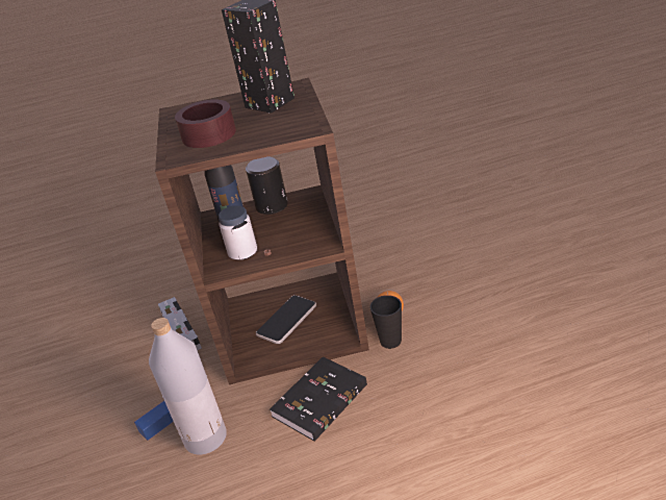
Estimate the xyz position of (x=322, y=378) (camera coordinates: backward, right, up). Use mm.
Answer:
(-1443, -23, -272)

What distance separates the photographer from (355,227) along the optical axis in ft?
6.324

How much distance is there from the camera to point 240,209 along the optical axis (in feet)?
4.469

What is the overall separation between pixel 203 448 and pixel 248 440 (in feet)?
0.289

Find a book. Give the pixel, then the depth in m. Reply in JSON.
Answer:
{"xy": [318, 398], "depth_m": 1.399}

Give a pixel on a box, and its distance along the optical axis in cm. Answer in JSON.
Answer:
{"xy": [178, 320], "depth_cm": 165.4}

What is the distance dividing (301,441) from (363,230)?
724 mm

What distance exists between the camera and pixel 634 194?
6.081 ft

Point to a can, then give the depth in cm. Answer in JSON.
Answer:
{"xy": [266, 185], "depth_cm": 147.3}

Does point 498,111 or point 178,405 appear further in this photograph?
point 498,111

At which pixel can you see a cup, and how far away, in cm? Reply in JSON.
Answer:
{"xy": [388, 323], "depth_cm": 146.1}

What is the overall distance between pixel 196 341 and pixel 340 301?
0.352 meters

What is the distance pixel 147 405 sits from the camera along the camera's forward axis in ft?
4.890

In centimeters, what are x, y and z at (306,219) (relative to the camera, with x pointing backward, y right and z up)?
(-148.3, -5.8, 6.7)

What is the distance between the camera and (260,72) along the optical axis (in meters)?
1.278

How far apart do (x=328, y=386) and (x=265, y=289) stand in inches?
16.54

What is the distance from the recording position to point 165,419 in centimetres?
142.3

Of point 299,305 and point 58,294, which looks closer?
point 299,305

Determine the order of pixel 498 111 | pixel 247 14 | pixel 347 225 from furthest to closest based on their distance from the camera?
1. pixel 498 111
2. pixel 347 225
3. pixel 247 14

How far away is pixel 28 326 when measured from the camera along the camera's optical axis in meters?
1.785

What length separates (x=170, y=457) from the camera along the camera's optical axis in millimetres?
1365
